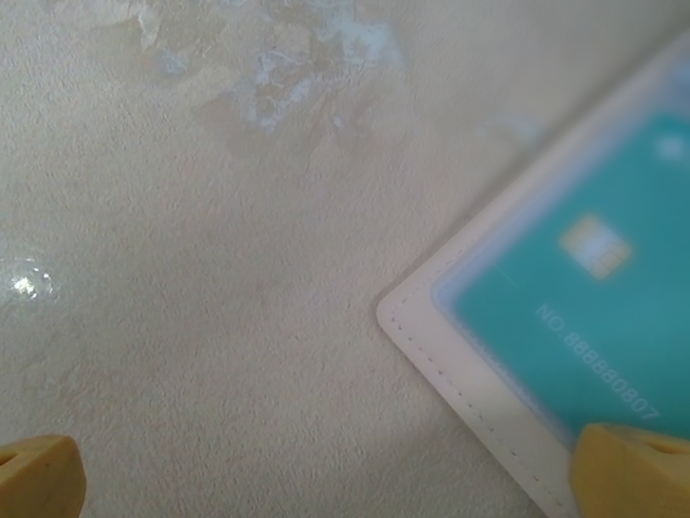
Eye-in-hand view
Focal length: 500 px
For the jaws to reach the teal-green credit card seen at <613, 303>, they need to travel 55 mm right, 24 mm up and 14 mm forward.
